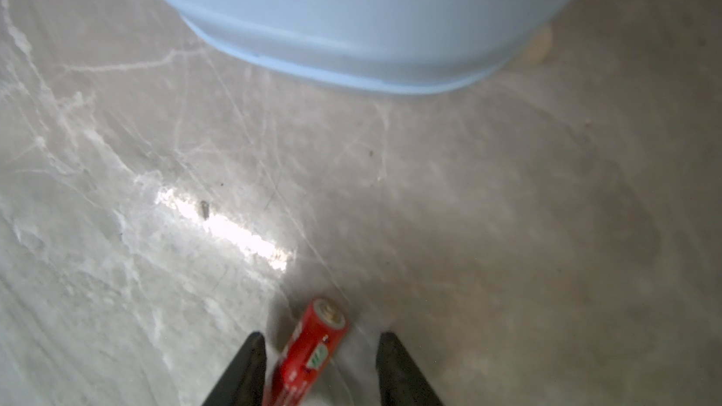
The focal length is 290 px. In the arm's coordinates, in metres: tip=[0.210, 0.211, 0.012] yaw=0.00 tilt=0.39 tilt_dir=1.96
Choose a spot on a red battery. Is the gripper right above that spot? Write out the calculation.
Red battery: at (310, 369)
Going straight down, the gripper lands at: (321, 349)
Error right in the picture ≈ -0.003 m
Error up in the picture ≈ -0.004 m
Picture right, in the arm's axes = (cos(yaw), sin(yaw)) = (cos(0.00), sin(0.00)) = (1.000, 0.000)
Picture up, in the arm's axes = (-sin(yaw), cos(yaw)) = (0.000, 1.000)
Move = error right × picture right + error up × picture up = -0.003 × (1.000, 0.000) + (-0.004) × (0.000, 1.000) = (-0.003, -0.004) m
New position = tip + move = (0.210, 0.211) + (-0.003, -0.004) = (0.207, 0.207) m
Length of the move = √((-0.003)² + (-0.004)²) = 0.005 m
Lined up (within 0.02 m)? 0.005 < 0.02, so yes
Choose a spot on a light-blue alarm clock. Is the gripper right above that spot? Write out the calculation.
Light-blue alarm clock: at (355, 2)
Going straight down, the gripper lands at: (321, 349)
Error right in the picture ≈ 0.011 m
Error up in the picture ≈ 0.083 m
Picture right, in the arm's axes = (cos(yaw), sin(yaw)) = (cos(0.00), sin(0.00)) = (1.000, 0.000)
Picture up, in the arm's axes = (-sin(yaw), cos(yaw)) = (0.000, 1.000)
Move = error right × picture right + error up × picture up = 0.011 × (1.000, 0.000) + 0.083 × (0.000, 1.000) = (0.011, 0.083) m
New position = tip + move = (0.210, 0.211) + (0.011, 0.083) = (0.221, 0.294) m
Length of the move = √(0.011² + 0.083²) = 0.084 m
Lined up (within 0.02 m)? 0.084 ≥ 0.02, so no
